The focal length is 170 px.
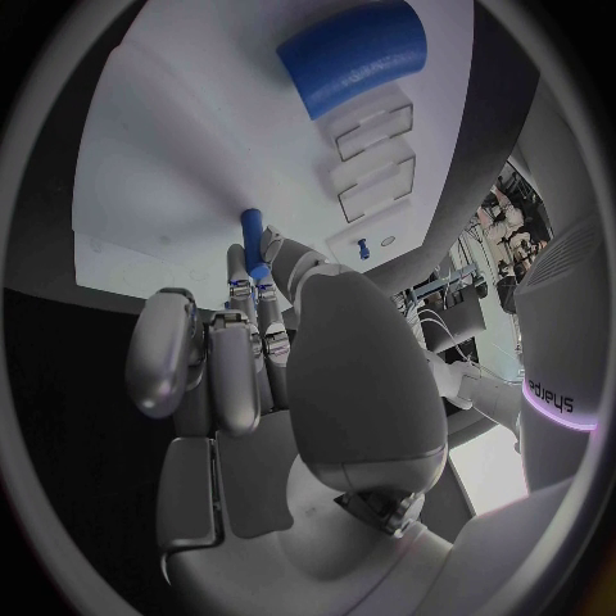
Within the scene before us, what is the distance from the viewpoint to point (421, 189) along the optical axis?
155 millimetres

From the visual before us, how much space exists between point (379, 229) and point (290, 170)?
13.6 centimetres

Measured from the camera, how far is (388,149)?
94mm

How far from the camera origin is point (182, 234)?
121mm

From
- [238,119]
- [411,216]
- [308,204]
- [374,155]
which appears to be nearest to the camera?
[238,119]

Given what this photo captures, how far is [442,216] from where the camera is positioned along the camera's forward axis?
225 millimetres

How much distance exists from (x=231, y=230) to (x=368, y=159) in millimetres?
122

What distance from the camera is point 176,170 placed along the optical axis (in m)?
0.078

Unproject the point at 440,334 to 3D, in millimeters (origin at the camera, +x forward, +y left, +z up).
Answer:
(1179, -1159, -181)

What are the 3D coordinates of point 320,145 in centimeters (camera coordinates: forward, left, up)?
(10.0, -1.2, 9.1)

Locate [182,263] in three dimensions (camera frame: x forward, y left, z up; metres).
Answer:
(0.153, 0.125, 0.037)

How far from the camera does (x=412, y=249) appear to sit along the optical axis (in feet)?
0.999

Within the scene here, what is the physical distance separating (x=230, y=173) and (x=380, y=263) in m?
0.300

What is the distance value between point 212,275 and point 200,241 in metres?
0.060

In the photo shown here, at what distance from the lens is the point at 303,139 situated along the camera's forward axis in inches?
3.68

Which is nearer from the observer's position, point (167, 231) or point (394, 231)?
point (167, 231)

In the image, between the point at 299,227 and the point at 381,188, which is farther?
the point at 299,227

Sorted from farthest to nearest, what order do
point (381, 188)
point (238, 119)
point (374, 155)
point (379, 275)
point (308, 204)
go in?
point (379, 275)
point (308, 204)
point (381, 188)
point (374, 155)
point (238, 119)

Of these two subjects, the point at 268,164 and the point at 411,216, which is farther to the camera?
the point at 411,216

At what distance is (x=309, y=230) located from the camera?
0.182 meters

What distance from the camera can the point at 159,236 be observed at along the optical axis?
11.0 centimetres

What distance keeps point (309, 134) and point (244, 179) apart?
0.169ft

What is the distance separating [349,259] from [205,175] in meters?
0.219
